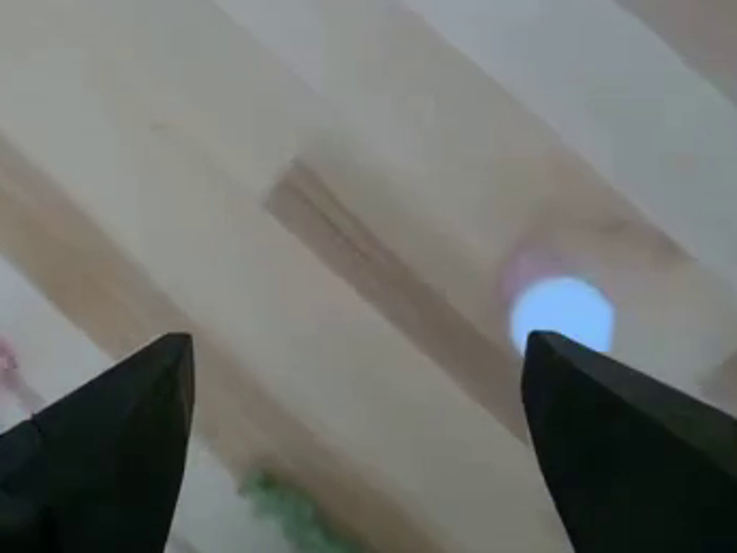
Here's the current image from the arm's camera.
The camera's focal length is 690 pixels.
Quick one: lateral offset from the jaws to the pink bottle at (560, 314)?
Something like 85 mm to the right.
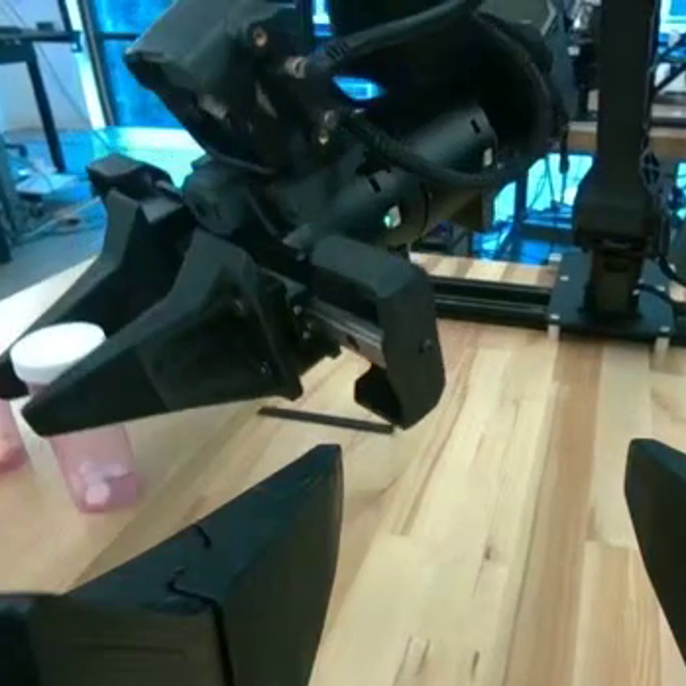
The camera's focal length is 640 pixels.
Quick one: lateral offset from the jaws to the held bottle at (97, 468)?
Something like 124 mm to the left.
